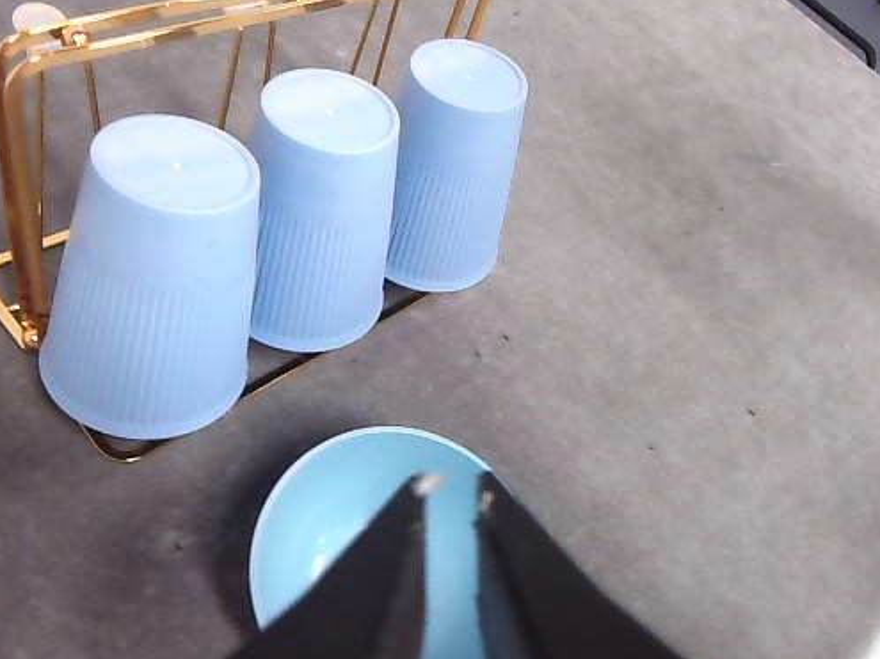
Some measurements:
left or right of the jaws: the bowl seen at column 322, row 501 Left for the bowl seen at column 322, row 501.
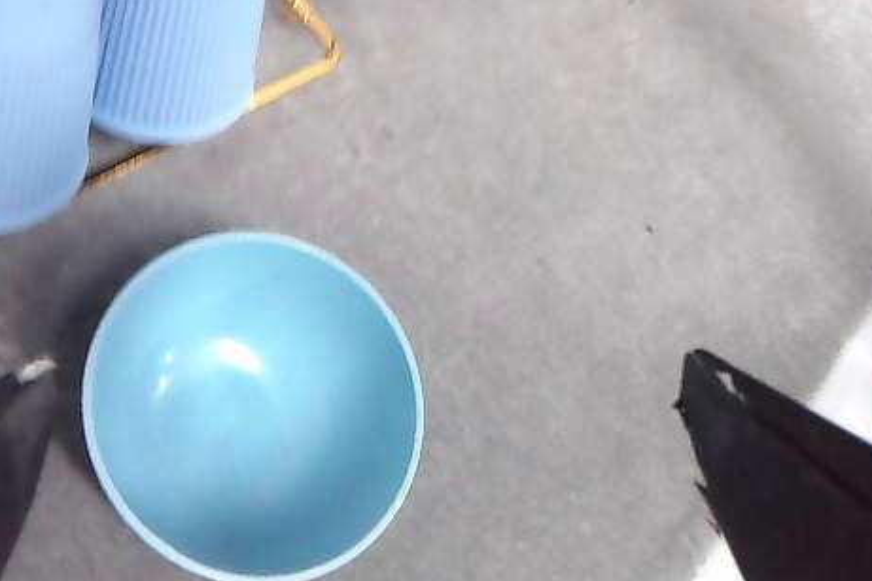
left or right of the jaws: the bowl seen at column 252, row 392 Left for the bowl seen at column 252, row 392.
